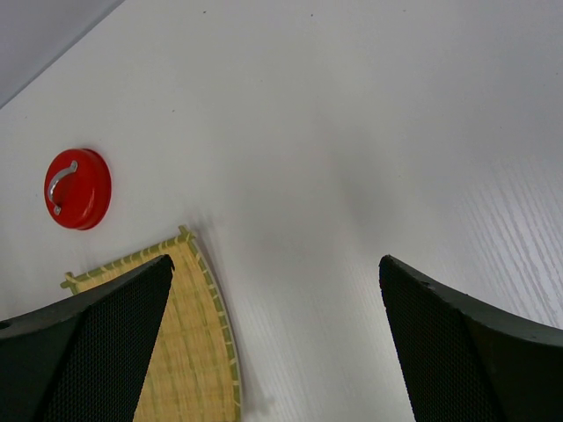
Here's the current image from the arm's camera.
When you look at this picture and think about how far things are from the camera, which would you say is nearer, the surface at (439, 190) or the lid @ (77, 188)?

surface at (439, 190)

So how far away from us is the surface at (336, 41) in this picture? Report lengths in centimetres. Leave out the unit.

32.3

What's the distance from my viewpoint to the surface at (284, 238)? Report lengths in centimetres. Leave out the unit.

34.0

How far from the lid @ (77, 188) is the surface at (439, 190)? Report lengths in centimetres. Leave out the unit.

41.8

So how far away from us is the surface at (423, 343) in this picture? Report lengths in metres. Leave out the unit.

0.104

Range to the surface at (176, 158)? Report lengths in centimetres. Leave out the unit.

39.9

